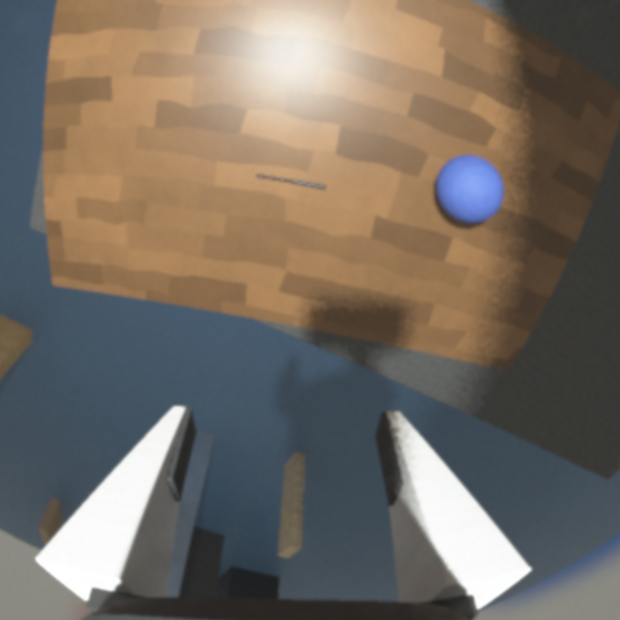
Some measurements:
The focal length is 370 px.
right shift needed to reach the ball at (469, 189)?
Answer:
yes
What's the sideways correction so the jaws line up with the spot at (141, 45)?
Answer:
left 13.2 centimeters
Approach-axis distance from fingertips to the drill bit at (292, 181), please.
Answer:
25.7 centimeters
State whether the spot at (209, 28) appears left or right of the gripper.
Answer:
left
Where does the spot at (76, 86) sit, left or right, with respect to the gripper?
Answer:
left
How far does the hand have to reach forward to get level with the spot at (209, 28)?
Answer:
26.2 centimeters
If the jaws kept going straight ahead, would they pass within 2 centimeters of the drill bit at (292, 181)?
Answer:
no
